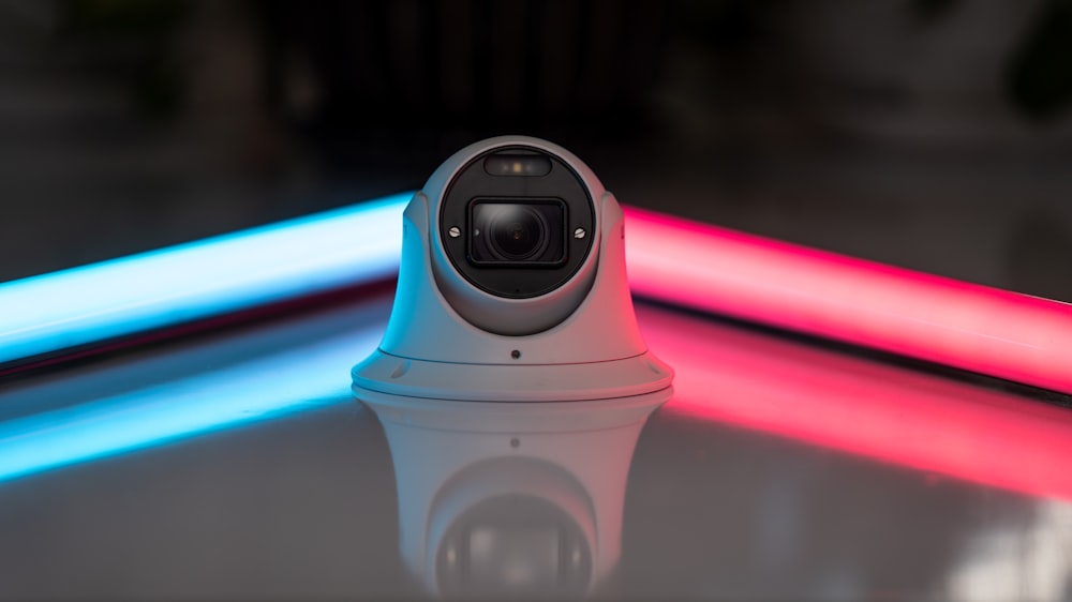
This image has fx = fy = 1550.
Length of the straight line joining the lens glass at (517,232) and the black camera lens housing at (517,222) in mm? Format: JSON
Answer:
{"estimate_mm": 4}
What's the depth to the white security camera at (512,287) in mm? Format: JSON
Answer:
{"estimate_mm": 626}
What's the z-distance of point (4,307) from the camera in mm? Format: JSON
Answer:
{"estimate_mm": 650}
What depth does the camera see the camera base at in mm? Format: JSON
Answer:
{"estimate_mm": 618}
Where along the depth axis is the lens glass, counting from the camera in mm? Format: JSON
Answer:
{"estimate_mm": 629}
